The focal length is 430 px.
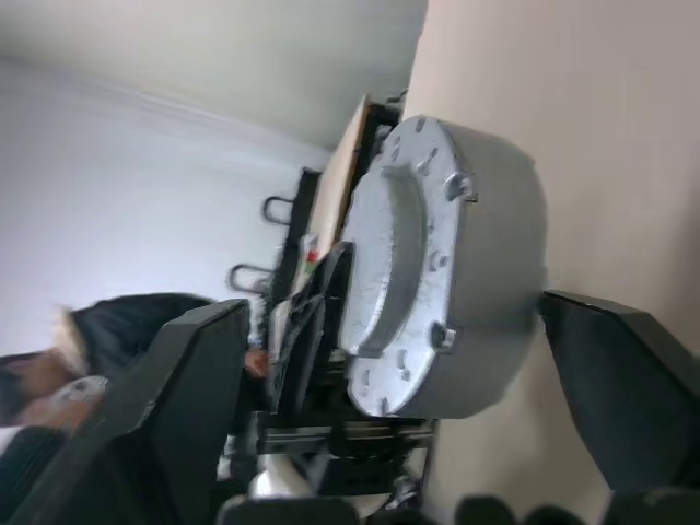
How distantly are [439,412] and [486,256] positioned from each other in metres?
0.039

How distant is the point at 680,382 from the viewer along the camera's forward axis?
0.063 meters

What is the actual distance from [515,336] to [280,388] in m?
0.089

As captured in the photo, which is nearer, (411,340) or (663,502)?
(663,502)

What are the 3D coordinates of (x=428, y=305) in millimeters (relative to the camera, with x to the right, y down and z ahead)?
(18, 9, 92)

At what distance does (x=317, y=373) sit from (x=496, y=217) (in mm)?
89

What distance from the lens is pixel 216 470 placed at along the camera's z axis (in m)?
0.079

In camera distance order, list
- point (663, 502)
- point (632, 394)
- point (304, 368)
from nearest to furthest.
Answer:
point (663, 502) → point (632, 394) → point (304, 368)

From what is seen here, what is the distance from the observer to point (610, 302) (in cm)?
8.5

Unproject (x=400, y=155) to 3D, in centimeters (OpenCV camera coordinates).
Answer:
(1.5, -2.8, 11.2)

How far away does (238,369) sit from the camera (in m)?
0.093

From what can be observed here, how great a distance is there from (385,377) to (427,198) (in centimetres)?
4.5

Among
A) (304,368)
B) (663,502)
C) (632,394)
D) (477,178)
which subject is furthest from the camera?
(304,368)

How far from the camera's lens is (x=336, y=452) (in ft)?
0.554

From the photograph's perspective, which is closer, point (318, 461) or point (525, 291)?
point (525, 291)

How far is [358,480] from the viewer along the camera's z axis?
173 mm

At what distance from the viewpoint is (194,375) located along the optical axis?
0.227 ft

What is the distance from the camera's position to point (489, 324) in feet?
0.299

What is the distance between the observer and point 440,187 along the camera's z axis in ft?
0.308

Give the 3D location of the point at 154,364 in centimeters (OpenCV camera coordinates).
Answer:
(-3.0, 1.6, 6.7)

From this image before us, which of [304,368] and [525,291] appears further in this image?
[304,368]

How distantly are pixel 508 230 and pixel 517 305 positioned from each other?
0.017 m
